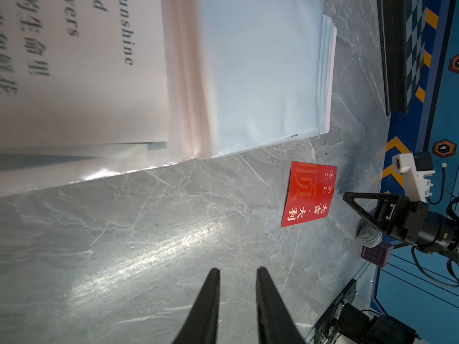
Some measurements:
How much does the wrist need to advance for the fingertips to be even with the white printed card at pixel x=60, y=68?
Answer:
0.049m.
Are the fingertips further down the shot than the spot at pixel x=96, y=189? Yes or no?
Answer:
Yes.
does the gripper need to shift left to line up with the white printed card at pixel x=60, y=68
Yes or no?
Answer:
Yes.
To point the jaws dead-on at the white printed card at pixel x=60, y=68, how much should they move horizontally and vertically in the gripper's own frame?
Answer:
Left: 0.093m, up: 0.087m.
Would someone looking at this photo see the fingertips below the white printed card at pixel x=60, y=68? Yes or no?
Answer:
Yes.
